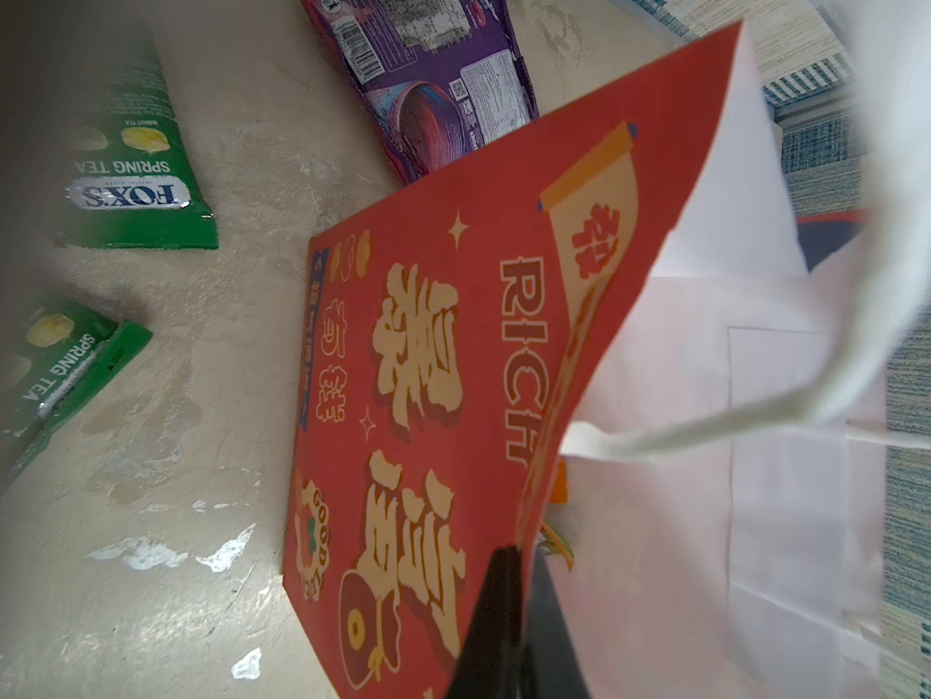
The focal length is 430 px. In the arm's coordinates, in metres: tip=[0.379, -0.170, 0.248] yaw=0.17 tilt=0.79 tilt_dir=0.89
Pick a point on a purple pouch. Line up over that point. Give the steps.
Purple pouch: at (415, 30)
Going straight down, the gripper lands at: (355, 460)
Gap right in the image ≈ 0.065 m
Gap up in the image ≈ 0.247 m
Image right, in the arm's axes = (cos(yaw), sin(yaw)) = (cos(0.17), sin(0.17)) = (0.986, 0.169)
Image up, in the arm's axes = (-sin(yaw), cos(yaw)) = (-0.169, 0.986)
Move = gap right · image right + gap up · image up = 0.065 · (0.986, 0.169) + 0.247 · (-0.169, 0.986) = (0.022, 0.255) m
New position = tip + move = (0.379, -0.170) + (0.022, 0.255) = (0.401, 0.085) m
Distance to move = √(0.022² + 0.255²) = 0.256 m
Already lined up (within 0.02 m)? 0.256 ≥ 0.02, so no
